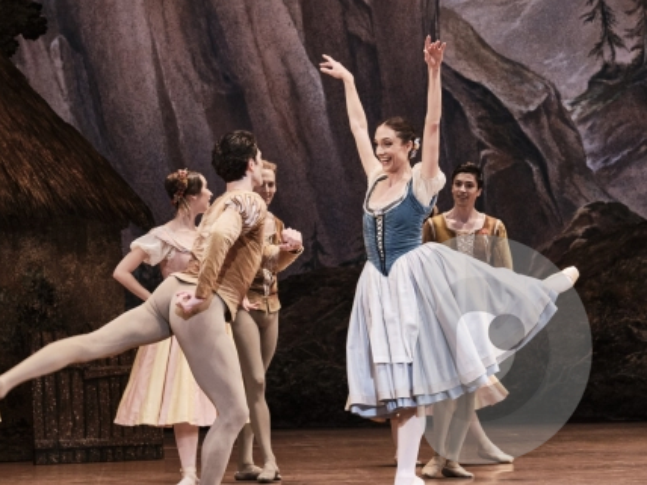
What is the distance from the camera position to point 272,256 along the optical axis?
15.4 meters

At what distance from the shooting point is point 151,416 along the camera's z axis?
1467 cm

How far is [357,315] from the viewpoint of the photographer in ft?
38.9

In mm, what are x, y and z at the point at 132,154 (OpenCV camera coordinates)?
(-2103, -964, 30957)

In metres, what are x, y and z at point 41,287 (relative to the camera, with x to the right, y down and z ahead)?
(-2.02, 0.32, 20.13)

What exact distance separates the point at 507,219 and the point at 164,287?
65.3 feet

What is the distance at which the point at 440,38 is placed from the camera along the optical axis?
30.6m

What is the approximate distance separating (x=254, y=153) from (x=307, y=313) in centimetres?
1806

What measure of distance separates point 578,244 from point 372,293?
1787cm

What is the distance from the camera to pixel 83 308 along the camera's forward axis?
20.6 meters

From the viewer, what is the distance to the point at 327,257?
30.3 metres

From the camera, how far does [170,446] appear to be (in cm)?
2350

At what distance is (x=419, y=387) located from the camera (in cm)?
1138

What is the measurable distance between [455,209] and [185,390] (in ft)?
9.31

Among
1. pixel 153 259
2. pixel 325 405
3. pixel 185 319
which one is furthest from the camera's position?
pixel 325 405

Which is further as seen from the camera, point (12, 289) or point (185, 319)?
point (12, 289)

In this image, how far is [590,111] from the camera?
1189 inches

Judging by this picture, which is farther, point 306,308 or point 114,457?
point 306,308

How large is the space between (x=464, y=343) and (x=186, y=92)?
19.7 meters

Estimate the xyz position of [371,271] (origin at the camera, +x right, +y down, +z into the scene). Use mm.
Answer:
(204, 123, 12103)

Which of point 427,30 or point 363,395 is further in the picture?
point 427,30

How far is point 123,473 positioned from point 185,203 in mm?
2612

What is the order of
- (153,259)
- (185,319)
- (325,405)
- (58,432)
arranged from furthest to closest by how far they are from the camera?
(325,405) > (58,432) > (153,259) > (185,319)
